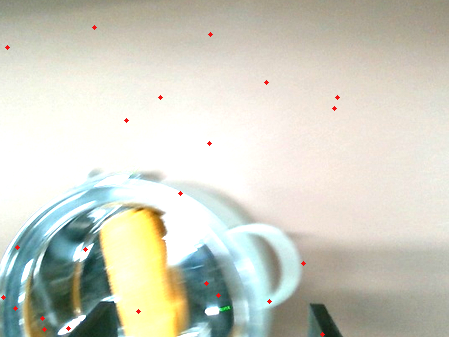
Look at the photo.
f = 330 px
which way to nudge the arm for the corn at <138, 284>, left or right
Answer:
left
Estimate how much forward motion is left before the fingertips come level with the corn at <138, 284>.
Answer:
5 inches
